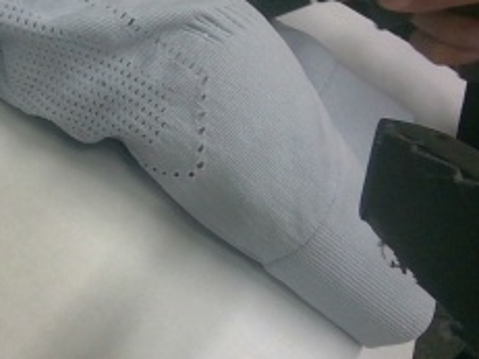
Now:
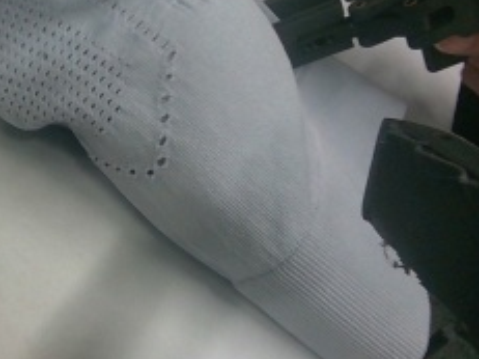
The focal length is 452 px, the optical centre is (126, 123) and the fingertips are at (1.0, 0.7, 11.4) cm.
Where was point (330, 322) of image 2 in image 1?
[349, 295]
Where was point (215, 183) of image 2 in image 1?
[244, 182]
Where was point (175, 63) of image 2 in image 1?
[208, 85]
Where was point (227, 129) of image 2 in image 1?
[252, 137]
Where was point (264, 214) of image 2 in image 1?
[286, 206]
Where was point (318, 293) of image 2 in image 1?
[334, 271]
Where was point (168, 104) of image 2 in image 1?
[204, 119]
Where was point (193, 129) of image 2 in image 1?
[225, 138]
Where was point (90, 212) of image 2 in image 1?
[140, 208]
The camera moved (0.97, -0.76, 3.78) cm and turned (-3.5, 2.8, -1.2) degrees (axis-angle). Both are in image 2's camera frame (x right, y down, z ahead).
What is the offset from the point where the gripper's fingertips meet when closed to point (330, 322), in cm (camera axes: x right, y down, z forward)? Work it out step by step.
Match in image 1: (349, 295)
Lens distortion: small
Corrected for the turn = (349, 295) rotated by (3.5, -2.8, 1.2) degrees = (315, 265)
Disparity in y = 265 - 322 = -57 px
Pixels from centre = 265 - 123 = 142 px
Depth = (focal length * move down - pixels from centre * move ahead) / disparity = (452 * (-0.76) - 142 * 3.78) / (-57) = (-343.52 - 536.76) / (-57) = -880.28 / (-57) = 15.4 cm
Right of the camera = (x - centre x) * depth / focal length = (330 - 126) * 15.4 / 452 = 7.0 cm
Down from the camera = (y - centre y) * depth / focal length = (322 - 123) * 15.4 / 452 = 6.8 cm
Offset = (right, down, depth) - fingertips = (7.0, 6.8, 15.4) - (1.0, 0.7, 11.4) = (6.0, 6.1, 4.0) cm
Would the fingertips close on that exact spot? no
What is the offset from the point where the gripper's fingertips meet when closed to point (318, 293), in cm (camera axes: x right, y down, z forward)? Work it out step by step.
Match in image 1: (334, 271)
Lens distortion: small
Corrected for the turn = (334, 271) rotated by (3.5, -2.8, 1.2) degrees = (302, 242)
Disparity in y = 242 - 293 = -51 px
Pixels from centre = 242 - 123 = 119 px
Depth = (focal length * move down - pixels from centre * move ahead) / disparity = (452 * (-0.76) - 119 * 3.78) / (-51) = (-343.52 - 449.82) / (-51) = -793.34 / (-51) = 15.6 cm
Right of the camera = (x - centre x) * depth / focal length = (318 - 126) * 15.6 / 452 = 6.6 cm
Down from the camera = (y - centre y) * depth / focal length = (293 - 123) * 15.6 / 452 = 5.9 cm
Offset = (right, down, depth) - fingertips = (6.6, 5.9, 15.6) - (1.0, 0.7, 11.4) = (5.6, 5.2, 4.2) cm
Would the fingertips close on that exact spot? no
